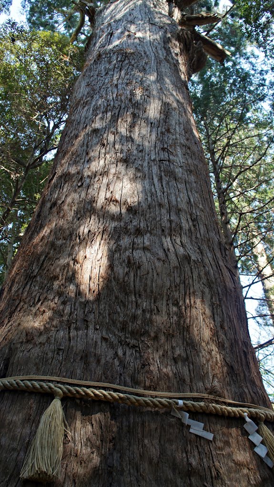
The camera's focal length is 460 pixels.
I want to know how far the spot at (137, 298) is from the camera. No need to be exact. ~2.6 m
What is the distance between the camera and the hanging straw tassel at pixel (46, 445)? No need to be exact. ~2.0 m
From the camera, how far is the spot at (108, 369)? No need to be exact. ~2.3 m
Quick one: depth of the spot at (86, 417)? No need to be exact. ~2.1 m
depth from camera for the spot at (74, 357)
No need to be exact. ~2.3 m
